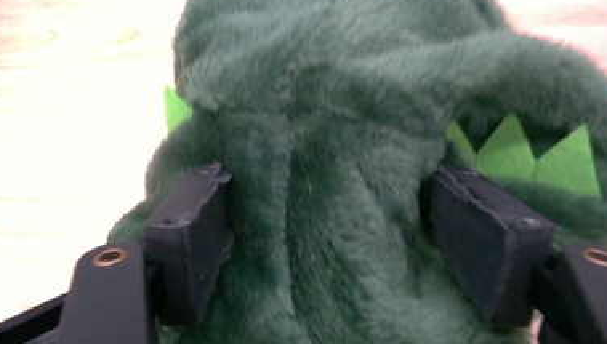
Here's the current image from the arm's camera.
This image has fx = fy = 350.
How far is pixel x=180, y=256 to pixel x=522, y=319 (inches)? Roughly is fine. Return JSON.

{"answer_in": 3}

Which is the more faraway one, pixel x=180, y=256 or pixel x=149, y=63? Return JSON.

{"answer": "pixel x=149, y=63"}

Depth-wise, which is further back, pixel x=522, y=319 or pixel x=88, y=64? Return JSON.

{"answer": "pixel x=88, y=64"}

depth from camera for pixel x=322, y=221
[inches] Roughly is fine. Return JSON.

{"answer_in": 3}

